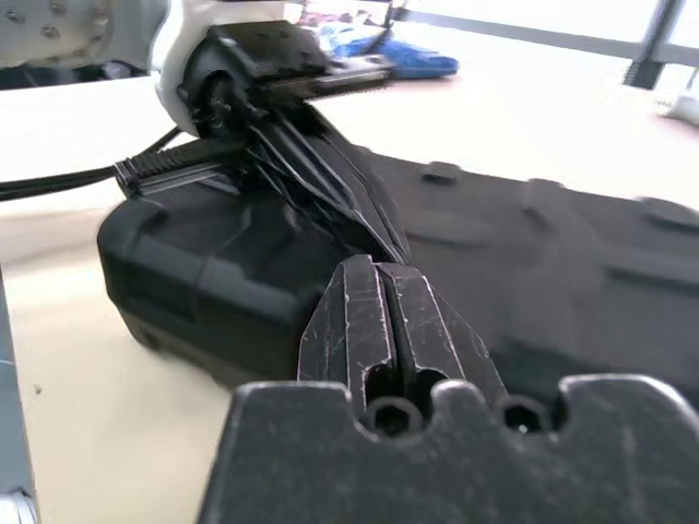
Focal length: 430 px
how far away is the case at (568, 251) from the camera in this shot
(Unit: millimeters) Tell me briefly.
The depth is 205 mm.
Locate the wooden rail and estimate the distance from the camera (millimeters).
I'd need a view that shows the wooden rail, and this one doesn't.
